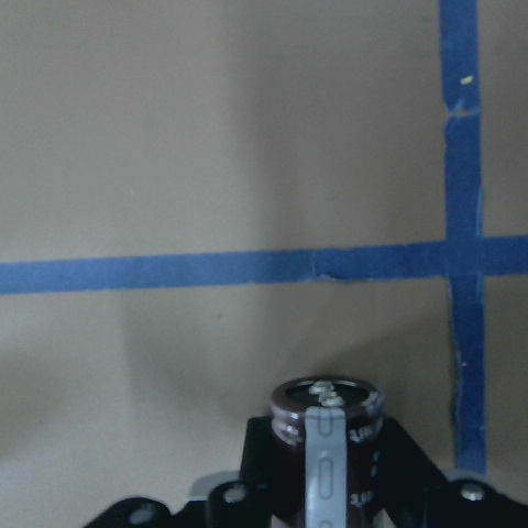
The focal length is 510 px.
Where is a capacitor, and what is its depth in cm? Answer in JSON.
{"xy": [327, 417], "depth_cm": 12.6}
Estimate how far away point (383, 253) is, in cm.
14.5
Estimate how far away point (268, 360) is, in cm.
15.2
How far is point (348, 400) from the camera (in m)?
0.135
